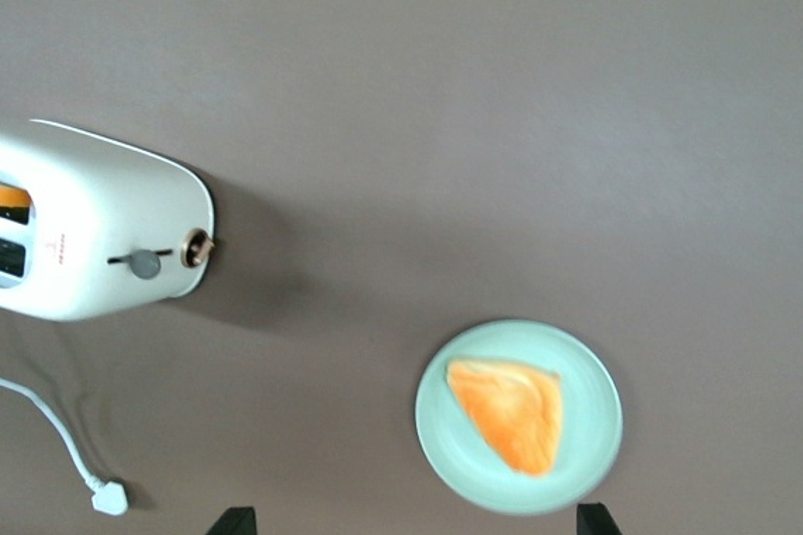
end effector line-up move for the grey button near 144,266 (mm) = 240 left, then 56 up
end effector line-up move for the toaster near 100,224 (mm) = 256 left, then 88 up
forward reach from the jaw tips to the toaster near 100,224 (mm) = 256
the grey button near 144,266 forward offset from fingertips along the tool axis (mm) = 282
